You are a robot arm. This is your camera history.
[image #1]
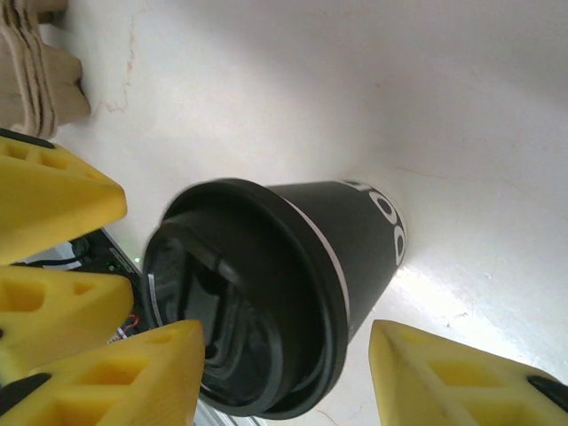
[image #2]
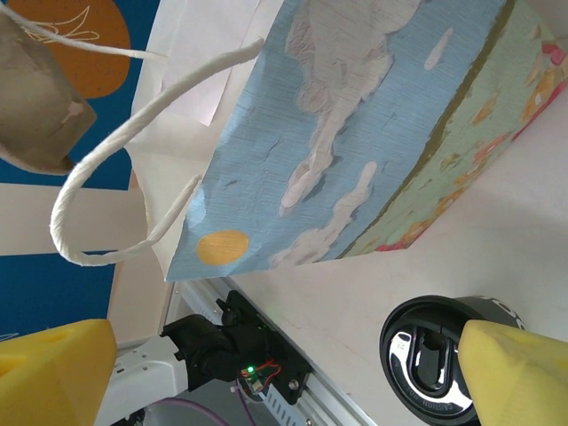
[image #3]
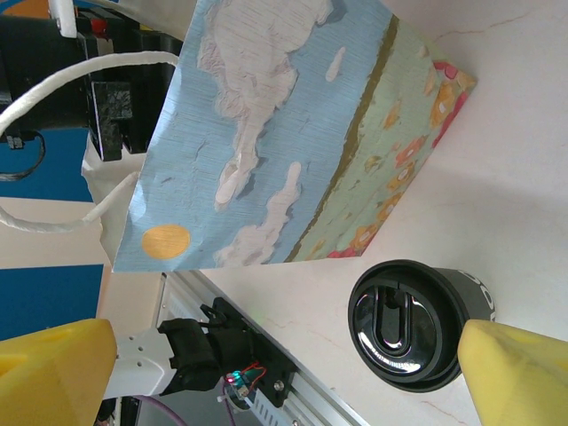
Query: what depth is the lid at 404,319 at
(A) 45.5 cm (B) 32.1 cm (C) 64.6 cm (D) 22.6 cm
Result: D
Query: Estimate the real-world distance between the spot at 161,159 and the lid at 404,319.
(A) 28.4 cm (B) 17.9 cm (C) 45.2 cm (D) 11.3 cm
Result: B
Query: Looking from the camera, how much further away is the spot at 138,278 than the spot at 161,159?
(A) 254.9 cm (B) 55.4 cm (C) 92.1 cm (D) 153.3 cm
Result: B
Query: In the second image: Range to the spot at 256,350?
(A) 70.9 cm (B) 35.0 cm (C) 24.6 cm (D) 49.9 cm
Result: D
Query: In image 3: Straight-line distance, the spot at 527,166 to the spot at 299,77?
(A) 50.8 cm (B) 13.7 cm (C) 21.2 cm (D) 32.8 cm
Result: C
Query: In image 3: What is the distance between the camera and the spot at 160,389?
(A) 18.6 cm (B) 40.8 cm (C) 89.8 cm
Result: B
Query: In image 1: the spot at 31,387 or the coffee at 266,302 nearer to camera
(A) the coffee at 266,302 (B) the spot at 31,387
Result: B
